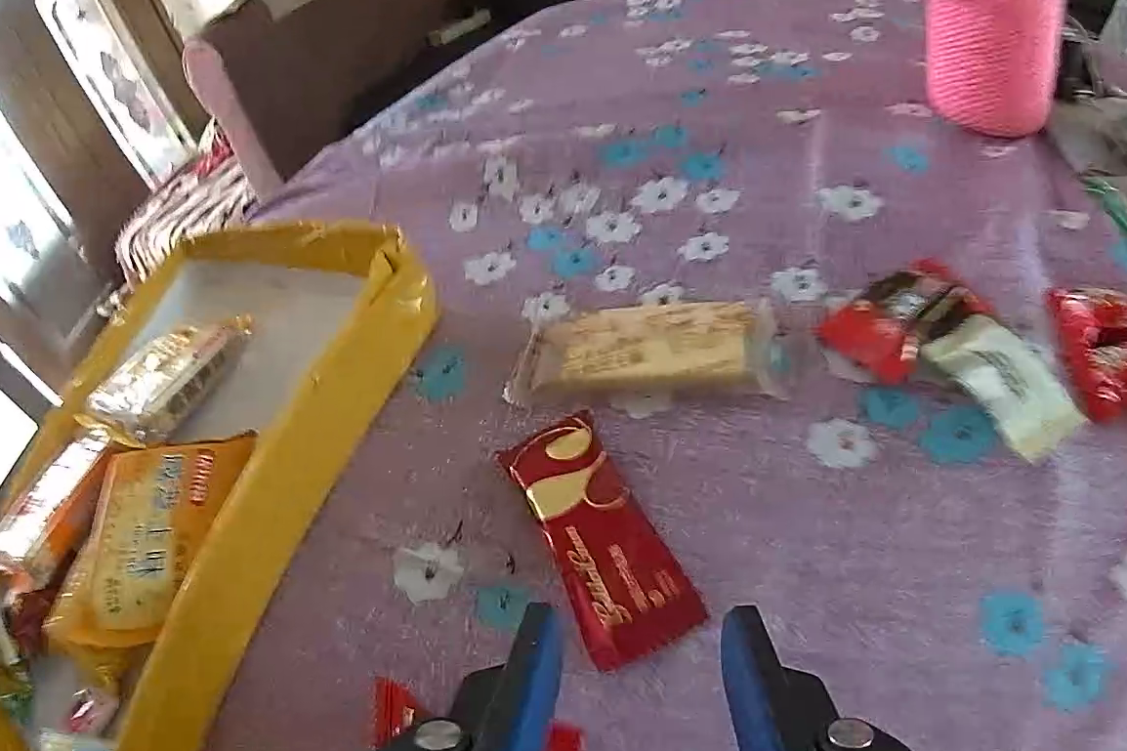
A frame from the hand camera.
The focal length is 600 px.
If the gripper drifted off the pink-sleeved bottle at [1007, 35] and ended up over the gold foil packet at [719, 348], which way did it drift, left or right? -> left
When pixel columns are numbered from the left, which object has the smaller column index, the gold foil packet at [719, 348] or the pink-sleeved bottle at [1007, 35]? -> the gold foil packet
